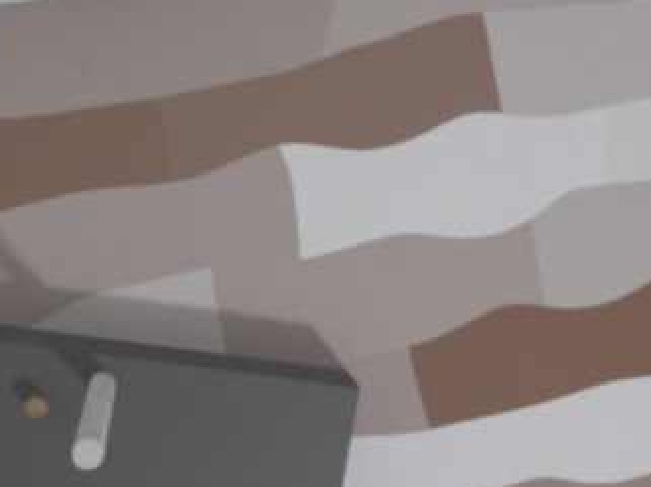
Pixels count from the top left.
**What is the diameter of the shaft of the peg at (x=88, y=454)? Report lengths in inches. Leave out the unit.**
0.3

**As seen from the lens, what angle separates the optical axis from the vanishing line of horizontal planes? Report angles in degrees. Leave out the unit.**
77

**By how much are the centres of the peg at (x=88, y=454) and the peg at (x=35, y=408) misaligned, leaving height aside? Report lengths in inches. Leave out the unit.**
0.8

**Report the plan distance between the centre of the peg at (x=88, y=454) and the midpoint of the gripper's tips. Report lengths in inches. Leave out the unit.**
1.7

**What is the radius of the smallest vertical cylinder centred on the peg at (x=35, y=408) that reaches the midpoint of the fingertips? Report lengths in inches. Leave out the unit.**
2.5

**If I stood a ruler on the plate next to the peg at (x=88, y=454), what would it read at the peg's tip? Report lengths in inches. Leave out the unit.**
2.5

